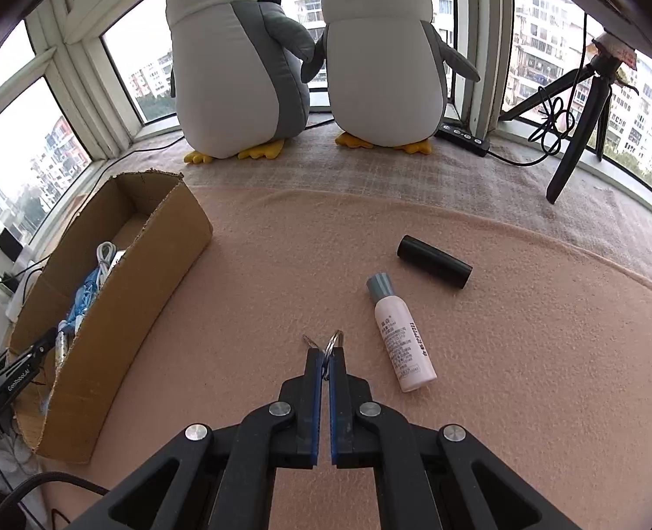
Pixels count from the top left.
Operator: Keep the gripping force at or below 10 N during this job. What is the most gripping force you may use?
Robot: I may use at most 10 N of gripping force.
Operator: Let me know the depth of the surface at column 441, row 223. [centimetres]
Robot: 20.0 cm
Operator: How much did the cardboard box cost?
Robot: I can't tell its price from the photo.
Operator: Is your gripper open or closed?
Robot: Nearly closed
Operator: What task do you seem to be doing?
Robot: Picking up small items
